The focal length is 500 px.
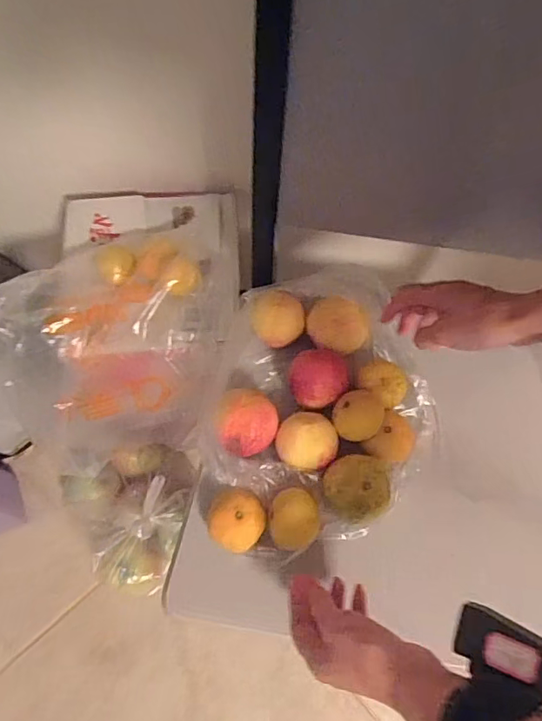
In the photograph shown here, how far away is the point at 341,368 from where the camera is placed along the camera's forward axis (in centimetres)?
54.0

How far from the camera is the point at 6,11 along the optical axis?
0.663m

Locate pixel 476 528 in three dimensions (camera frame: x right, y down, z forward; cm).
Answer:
(22.2, 18.2, 54.8)

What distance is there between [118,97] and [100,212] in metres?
0.222

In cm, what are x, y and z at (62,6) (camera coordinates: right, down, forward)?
(-27.6, -46.8, 65.9)

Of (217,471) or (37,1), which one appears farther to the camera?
(37,1)

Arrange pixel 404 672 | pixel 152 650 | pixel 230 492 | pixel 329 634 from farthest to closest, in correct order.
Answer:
pixel 152 650 > pixel 230 492 > pixel 329 634 > pixel 404 672

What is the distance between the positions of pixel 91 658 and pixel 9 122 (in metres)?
0.905

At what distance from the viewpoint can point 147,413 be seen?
678 mm

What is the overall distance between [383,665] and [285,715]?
61.6 centimetres

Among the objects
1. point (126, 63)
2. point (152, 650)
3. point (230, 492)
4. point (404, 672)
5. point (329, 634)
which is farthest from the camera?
point (152, 650)

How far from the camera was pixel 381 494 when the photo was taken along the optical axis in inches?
19.22

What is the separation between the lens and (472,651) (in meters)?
0.324

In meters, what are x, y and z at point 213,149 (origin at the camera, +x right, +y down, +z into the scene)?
(-0.106, -0.389, 0.926)

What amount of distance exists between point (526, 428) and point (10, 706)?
0.897 metres

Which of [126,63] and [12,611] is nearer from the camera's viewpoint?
[126,63]

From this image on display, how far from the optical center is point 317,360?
1.775 feet

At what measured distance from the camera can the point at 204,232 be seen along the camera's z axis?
2.323ft

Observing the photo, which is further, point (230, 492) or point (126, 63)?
point (126, 63)

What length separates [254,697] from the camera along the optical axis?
827 mm

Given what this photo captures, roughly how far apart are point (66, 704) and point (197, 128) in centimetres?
99.8

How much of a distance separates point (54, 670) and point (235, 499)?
0.612 m

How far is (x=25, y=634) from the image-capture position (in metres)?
0.848
